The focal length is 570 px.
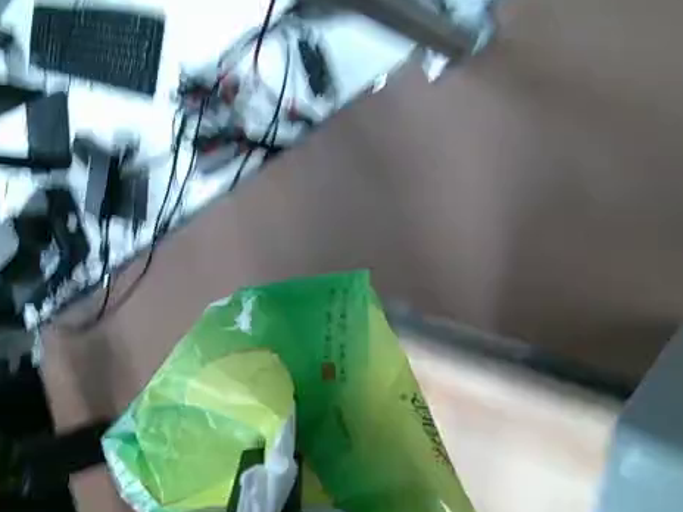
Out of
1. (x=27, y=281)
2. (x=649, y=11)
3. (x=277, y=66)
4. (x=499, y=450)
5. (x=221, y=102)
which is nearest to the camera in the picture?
(x=499, y=450)

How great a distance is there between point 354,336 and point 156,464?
66mm

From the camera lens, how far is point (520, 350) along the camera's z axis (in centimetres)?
44.8

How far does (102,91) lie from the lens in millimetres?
1061

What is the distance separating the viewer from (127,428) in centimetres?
15.9

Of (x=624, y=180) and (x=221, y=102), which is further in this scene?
(x=221, y=102)

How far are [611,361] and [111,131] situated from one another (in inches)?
35.86

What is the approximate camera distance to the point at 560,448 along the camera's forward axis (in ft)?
1.263

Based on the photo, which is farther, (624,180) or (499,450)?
(624,180)

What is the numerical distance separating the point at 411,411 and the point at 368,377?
0.015m

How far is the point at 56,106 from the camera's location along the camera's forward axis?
115.2 centimetres

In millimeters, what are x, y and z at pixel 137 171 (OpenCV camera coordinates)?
(-361, -150, 993)

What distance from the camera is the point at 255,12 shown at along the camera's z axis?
2.754ft

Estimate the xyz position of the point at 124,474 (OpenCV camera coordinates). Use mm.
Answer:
(-61, 62, 155)

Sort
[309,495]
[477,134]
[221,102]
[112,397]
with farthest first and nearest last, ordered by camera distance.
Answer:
[112,397]
[221,102]
[477,134]
[309,495]

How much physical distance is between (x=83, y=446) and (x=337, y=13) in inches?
34.57

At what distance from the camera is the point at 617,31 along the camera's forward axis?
57.7 centimetres

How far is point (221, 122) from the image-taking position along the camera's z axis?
0.883 meters

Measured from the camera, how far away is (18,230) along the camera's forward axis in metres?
1.093

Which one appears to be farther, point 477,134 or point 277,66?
point 277,66

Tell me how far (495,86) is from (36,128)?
3.312ft

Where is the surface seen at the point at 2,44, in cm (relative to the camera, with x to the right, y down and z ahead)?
(-77.2, -48.2, 126.1)

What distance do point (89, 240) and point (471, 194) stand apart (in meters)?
0.780
